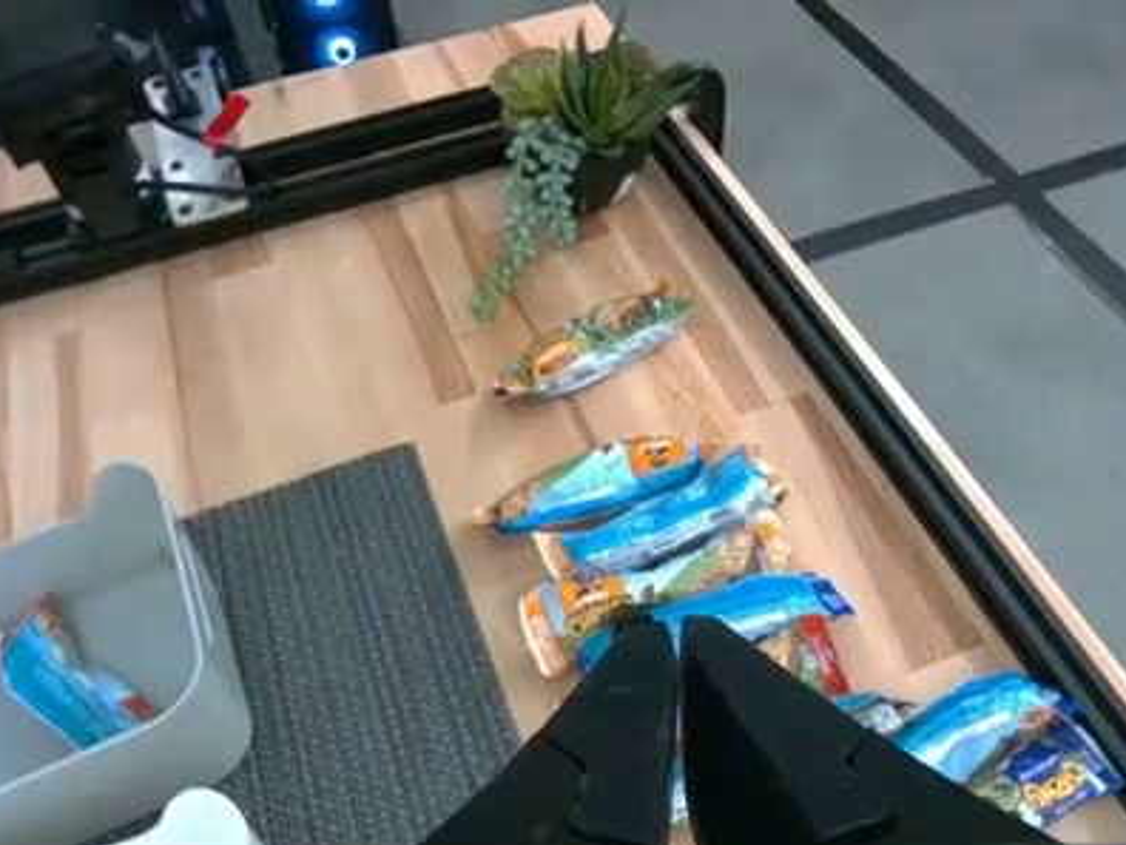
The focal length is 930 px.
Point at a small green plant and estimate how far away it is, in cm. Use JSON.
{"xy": [581, 103], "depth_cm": 56.3}
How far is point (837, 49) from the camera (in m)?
2.237
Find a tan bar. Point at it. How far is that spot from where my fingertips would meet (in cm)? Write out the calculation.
Where the fingertips would meet: pixel (692, 667), depth: about 10.9 cm
Tan bar: pixel (592, 339), depth: about 53.5 cm
Forward = object depth - fingertip depth = 53.5 - 10.9 = 42.6 cm
Right of the fingertips: about -1.6 cm
Down from the fingertips: about -11.6 cm
Straight-line distance = sqrt(forward^2 + right^2 + down^2) = sqrt(42.6^2 + (-1.6)^2 + (-11.6)^2) = 44.2 cm
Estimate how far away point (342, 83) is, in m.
0.722
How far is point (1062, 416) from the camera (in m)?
1.574
